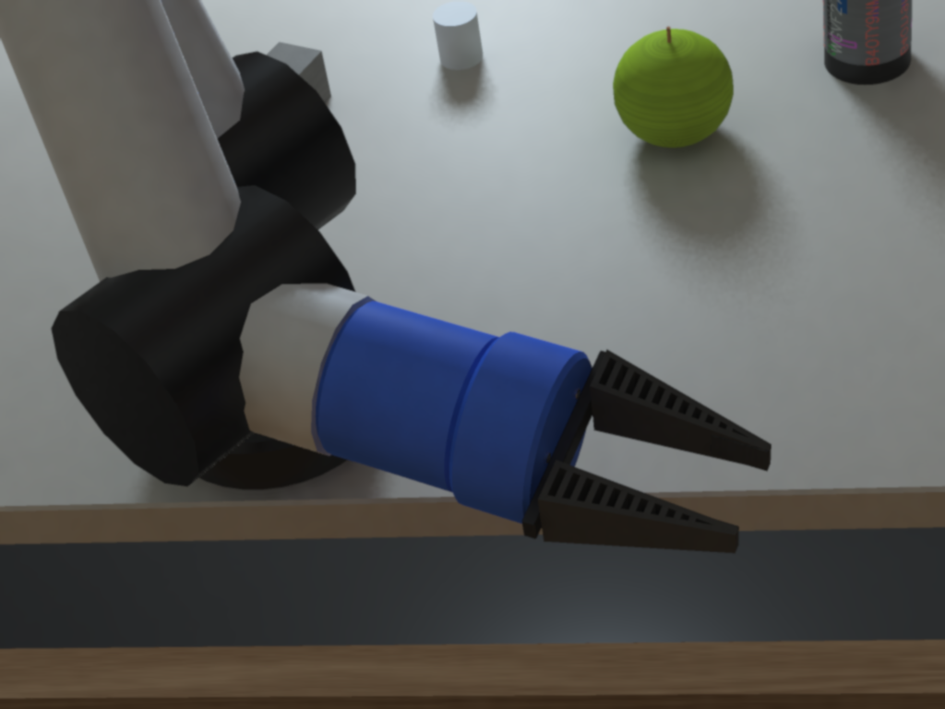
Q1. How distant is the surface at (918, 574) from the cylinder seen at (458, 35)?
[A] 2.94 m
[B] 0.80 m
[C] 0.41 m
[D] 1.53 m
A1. B

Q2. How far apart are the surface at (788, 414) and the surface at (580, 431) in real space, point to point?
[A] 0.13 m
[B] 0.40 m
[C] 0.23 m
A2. C

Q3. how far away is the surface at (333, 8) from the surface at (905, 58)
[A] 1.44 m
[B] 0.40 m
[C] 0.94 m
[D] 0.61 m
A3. B

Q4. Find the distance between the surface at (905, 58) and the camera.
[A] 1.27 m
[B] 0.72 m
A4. A

